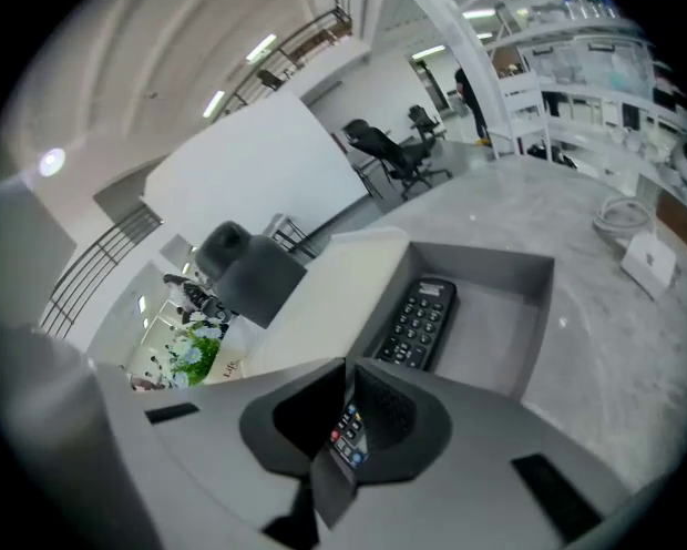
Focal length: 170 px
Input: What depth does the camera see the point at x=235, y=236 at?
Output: 0.22 metres.
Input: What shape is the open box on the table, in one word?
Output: Rectangular
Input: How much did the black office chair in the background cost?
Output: Can't tell from the photo
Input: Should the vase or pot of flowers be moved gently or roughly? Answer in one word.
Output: Gently
